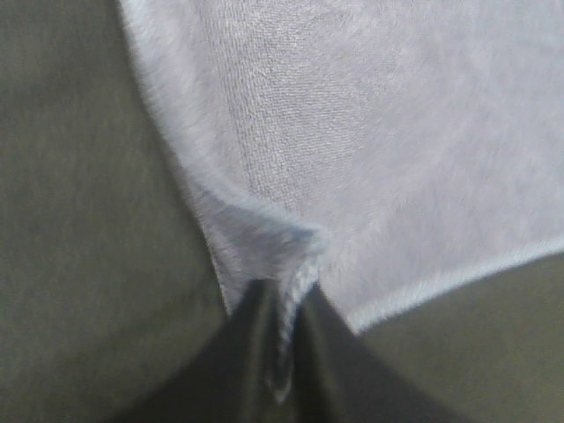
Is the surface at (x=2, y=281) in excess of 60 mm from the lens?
Yep.
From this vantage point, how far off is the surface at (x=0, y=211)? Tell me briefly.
Roughly 117 mm from the viewpoint.
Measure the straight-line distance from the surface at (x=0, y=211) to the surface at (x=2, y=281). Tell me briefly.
That's roughly 18 mm.
